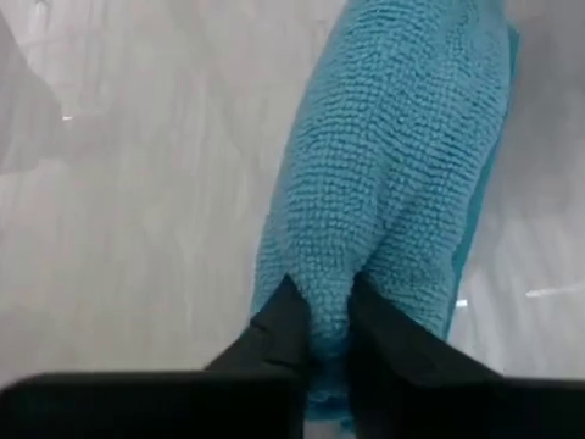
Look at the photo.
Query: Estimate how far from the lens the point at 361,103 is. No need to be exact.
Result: 10 centimetres.
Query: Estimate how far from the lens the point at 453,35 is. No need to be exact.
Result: 11 centimetres.
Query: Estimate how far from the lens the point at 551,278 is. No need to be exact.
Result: 11 centimetres.
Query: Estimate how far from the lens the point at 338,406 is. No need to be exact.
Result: 9 centimetres.
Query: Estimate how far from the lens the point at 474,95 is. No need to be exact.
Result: 11 centimetres.
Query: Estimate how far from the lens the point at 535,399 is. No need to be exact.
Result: 4 centimetres.
